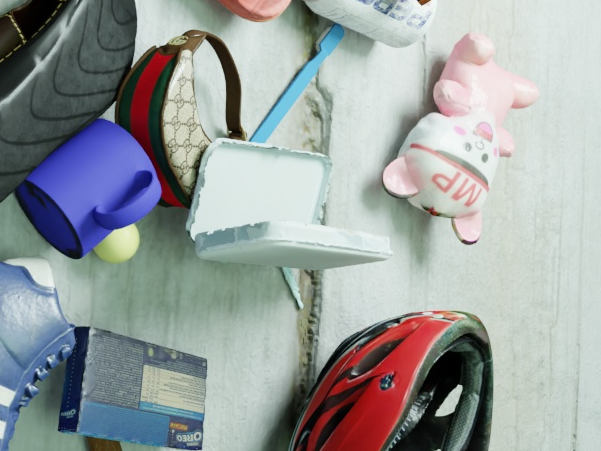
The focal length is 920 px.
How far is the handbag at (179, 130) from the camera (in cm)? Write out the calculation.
Edges: (187, 30), (186, 207)
Actual span across the line of sight ≈ 15.3 cm
Apparent span = √((187 − 186)² + (207 − 30)²) = 177 px
Depth = focal length × actual span ÷ apparent span = 920 × 15.3 ÷ 177 = 79.5 cm
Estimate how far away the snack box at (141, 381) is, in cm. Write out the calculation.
Edges: (65, 378), (205, 399)
Actual span across the line of sight ≈ 11.8 cm
Apparent span = √((205 − 65)² + (399 − 378)²) = 142 px
Depth = focal length × actual span ÷ apparent span = 920 × 11.8 ÷ 142 = 76.5 cm
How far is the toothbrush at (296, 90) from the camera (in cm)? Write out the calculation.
Edges: (341, 25), (256, 142)
Actual span across the line of sight ≈ 14.3 cm
Apparent span = √((341 − 256)² + (142 − 25)²) = 145 px
Depth = focal length × actual span ÷ apparent span = 920 × 14.3 ÷ 145 = 90.7 cm
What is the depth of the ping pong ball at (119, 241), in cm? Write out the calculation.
Edges: (98, 258), (135, 224)
Actual span across the line of sight ≈ 4.2 cm
Apparent span = √((135 − 98)² + (258 − 224)²) = 50 px
Depth = focal length × actual span ÷ apparent span = 920 × 4.2 ÷ 50 = 77.3 cm
